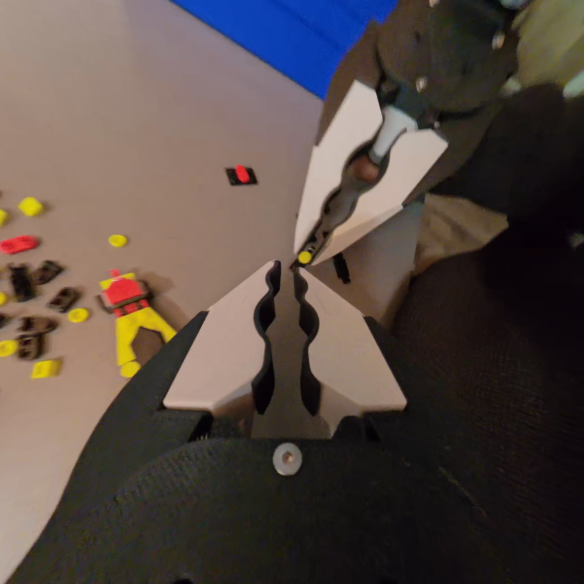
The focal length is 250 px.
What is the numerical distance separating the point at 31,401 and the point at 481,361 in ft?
0.834

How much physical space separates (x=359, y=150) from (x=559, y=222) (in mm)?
239

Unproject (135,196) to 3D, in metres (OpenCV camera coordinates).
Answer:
(-0.112, -0.068, 0.175)

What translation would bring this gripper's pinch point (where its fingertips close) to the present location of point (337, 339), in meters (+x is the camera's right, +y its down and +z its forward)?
(0.016, 0.031, -0.068)

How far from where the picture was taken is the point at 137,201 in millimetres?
175

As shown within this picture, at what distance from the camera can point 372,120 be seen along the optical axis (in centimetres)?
14.0

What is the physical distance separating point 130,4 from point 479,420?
43.9 centimetres

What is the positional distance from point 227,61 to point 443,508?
36.1cm

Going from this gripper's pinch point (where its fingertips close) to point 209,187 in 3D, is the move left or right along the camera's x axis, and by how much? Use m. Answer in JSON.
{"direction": "left", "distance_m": 0.067}

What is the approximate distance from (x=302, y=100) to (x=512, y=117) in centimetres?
20.4

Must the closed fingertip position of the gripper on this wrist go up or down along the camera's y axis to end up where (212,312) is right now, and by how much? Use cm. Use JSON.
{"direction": "down", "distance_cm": 2.2}

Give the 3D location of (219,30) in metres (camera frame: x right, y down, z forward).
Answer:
(-0.078, -0.280, 0.262)

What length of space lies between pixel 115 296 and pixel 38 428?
0.072m

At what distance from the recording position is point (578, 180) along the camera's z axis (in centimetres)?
22.0

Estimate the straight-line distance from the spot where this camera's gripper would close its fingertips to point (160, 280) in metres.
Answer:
0.089

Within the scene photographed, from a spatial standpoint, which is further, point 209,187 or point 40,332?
point 209,187

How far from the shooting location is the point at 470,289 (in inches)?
8.06

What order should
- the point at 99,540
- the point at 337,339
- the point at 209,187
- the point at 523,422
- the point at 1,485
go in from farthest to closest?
the point at 209,187 > the point at 523,422 > the point at 1,485 > the point at 337,339 > the point at 99,540

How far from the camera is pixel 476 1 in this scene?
0.125 m

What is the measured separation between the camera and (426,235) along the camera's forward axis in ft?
4.707

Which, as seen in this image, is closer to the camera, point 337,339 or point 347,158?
point 337,339

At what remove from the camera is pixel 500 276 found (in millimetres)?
209

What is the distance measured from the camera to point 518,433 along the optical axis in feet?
0.421

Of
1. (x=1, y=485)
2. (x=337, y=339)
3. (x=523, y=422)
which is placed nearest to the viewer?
(x=337, y=339)

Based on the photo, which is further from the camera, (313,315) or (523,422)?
(523,422)

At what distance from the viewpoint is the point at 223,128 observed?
0.225 m

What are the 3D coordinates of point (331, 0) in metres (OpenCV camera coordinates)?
(0.034, -0.257, 0.216)
